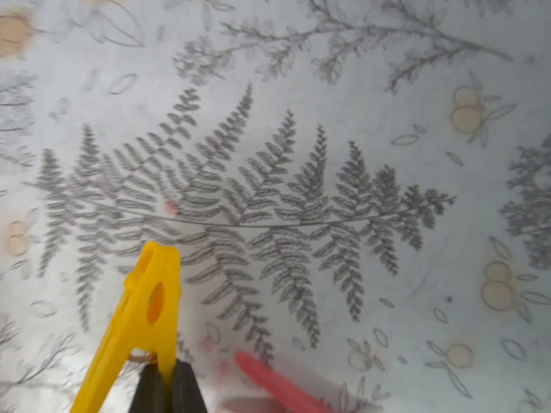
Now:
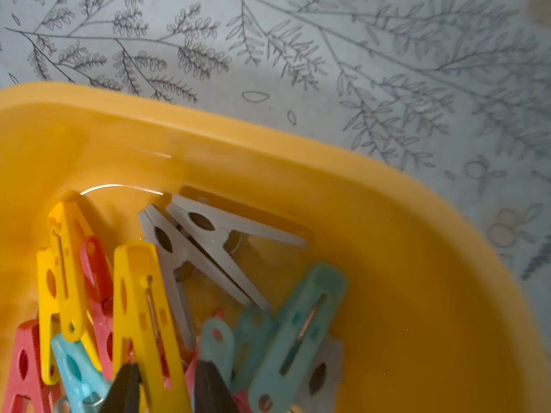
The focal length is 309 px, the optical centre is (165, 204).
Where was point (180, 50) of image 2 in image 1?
out of view
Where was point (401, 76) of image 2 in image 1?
out of view
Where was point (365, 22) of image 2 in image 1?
out of view
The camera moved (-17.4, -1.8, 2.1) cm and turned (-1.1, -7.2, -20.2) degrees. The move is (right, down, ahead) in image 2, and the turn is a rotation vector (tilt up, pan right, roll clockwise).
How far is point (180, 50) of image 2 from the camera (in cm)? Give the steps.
Match in image 1: out of view, so can't triangulate
Estimated depth ~ 14.8 cm
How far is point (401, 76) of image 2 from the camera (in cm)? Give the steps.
Match in image 1: out of view, so can't triangulate
Estimated depth ~ 12.7 cm
